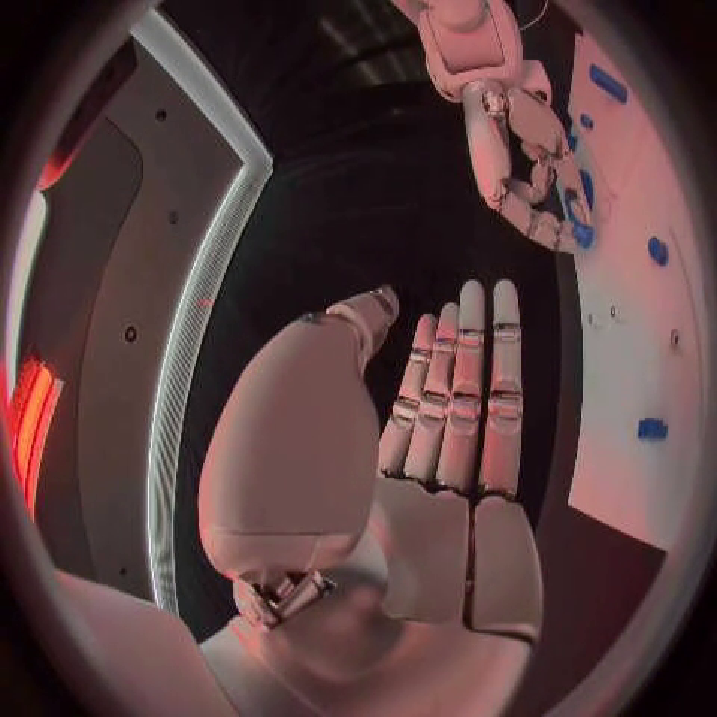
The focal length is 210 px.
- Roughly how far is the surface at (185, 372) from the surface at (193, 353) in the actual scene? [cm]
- 6 cm
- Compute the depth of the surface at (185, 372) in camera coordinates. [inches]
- 21 in
